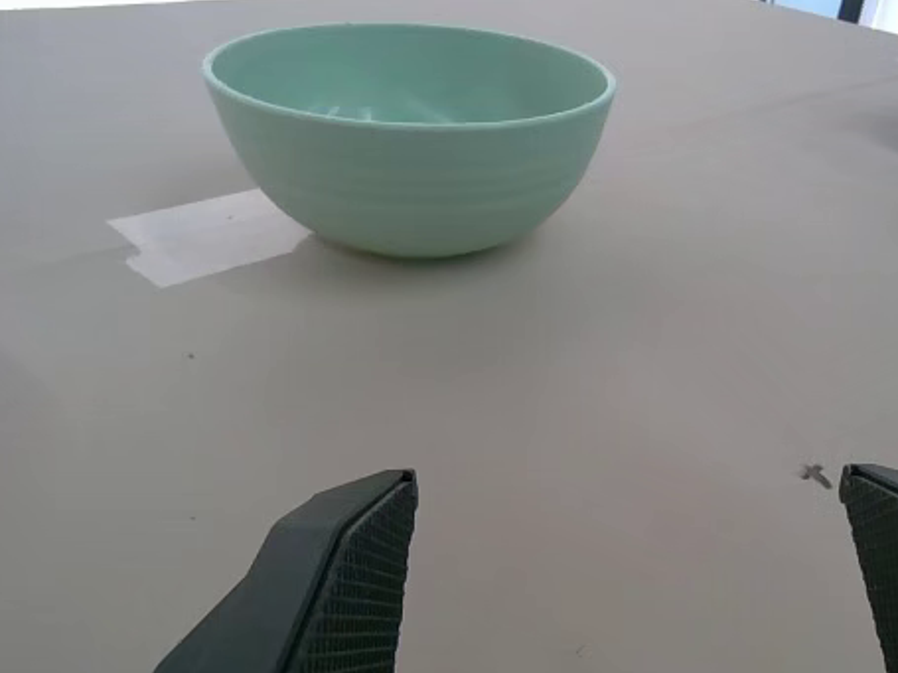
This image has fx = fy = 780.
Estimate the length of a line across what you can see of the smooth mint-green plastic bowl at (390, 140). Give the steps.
True size ≈ 12.0 cm
Opposite edges: (229, 140), (598, 140)
Apparent size = 598 - 229 = 369 px
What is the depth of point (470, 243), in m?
0.261
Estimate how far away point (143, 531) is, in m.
0.169
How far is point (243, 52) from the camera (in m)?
0.278
